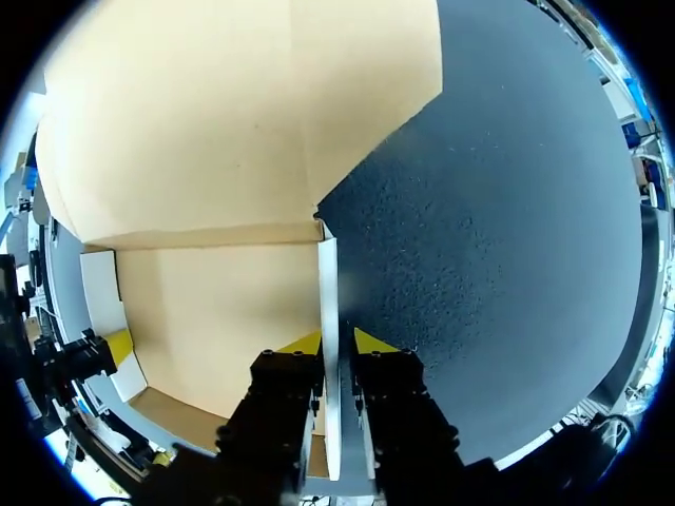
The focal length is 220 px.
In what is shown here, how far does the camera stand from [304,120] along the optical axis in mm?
103

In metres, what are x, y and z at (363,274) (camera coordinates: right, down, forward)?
(0.011, 0.010, 0.110)

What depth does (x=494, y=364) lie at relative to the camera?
10.8cm

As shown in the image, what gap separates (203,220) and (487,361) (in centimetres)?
19.6

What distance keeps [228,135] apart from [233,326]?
115 mm

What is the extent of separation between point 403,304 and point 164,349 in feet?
0.616

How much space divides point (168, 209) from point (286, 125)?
0.095m

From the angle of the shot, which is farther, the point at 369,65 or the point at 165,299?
the point at 165,299

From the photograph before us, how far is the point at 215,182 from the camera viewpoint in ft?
0.355

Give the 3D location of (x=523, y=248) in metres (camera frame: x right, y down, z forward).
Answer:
(0.111, -0.003, 0.101)

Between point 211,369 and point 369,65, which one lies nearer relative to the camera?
point 369,65

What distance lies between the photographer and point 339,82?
3.95 inches

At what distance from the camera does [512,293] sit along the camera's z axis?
0.104 metres

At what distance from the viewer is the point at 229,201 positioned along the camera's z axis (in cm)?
10.8

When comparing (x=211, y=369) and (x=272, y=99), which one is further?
(x=211, y=369)

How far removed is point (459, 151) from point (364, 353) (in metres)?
0.113

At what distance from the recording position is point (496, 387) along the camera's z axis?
0.358ft

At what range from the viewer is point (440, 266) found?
0.349 feet

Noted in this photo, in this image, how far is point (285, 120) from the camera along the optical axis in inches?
4.08

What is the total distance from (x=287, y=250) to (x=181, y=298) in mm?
87

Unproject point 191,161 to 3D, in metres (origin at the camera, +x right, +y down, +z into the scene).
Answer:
(-0.094, -0.058, 0.109)
